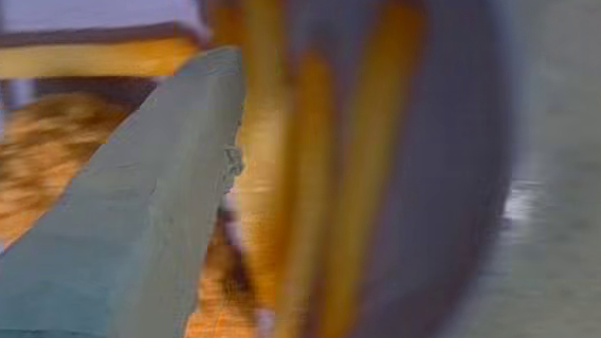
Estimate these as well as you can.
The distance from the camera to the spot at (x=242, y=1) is 14.5 centimeters.
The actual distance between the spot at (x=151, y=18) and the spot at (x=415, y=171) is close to 6.8 centimeters.
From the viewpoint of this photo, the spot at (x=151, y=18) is 15.5 centimeters away.
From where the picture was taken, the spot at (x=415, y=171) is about 15.6 centimeters away.
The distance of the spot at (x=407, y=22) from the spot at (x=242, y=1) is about 3.5 centimeters.
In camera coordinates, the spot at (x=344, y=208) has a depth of 16.3 centimeters.
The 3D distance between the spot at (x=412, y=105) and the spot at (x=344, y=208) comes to 3.1 centimeters.
